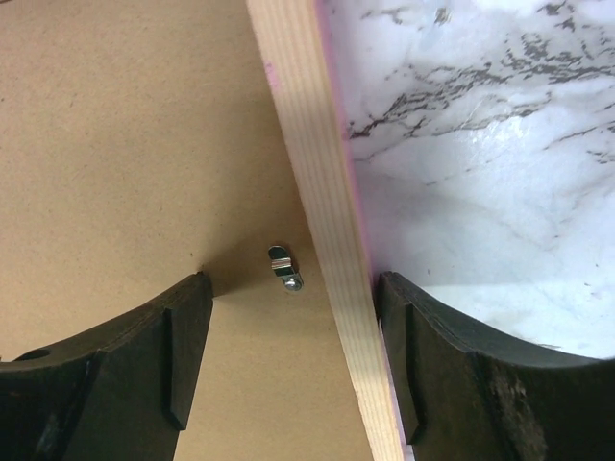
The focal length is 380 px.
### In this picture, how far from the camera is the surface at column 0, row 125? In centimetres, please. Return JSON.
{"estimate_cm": 13}

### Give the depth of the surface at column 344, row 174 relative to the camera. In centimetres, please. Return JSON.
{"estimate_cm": 12}

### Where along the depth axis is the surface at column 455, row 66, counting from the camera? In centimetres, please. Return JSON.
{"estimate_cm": 11}

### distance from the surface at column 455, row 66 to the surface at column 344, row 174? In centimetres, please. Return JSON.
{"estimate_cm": 4}

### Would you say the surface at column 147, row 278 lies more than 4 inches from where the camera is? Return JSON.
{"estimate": true}

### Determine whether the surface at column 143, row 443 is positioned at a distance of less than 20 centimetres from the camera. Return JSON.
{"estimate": true}

